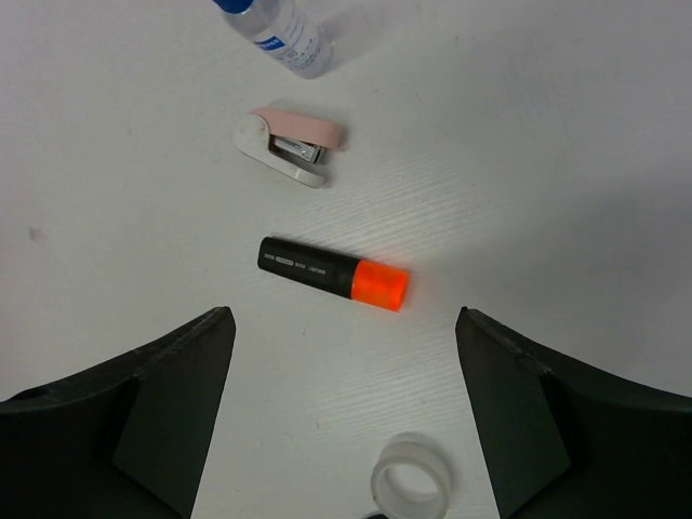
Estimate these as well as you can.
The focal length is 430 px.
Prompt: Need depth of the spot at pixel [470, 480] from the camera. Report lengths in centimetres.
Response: 27.6

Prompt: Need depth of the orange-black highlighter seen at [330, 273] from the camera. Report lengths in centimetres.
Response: 27.9

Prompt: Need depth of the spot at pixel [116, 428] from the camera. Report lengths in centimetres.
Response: 7.6

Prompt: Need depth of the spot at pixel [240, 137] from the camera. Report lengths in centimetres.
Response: 27.8

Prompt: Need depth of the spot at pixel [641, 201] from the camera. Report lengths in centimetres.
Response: 23.2

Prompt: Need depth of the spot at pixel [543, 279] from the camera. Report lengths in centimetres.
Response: 25.2

